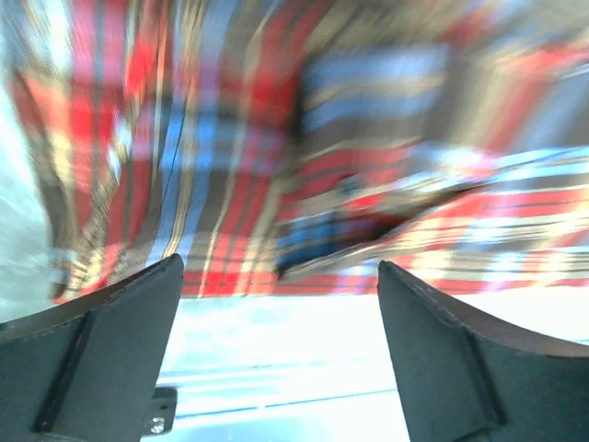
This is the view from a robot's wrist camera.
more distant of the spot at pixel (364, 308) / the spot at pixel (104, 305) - the spot at pixel (364, 308)
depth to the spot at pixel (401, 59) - 6 in
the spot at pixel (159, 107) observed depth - 6 in
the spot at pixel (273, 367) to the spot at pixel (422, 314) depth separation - 9 in
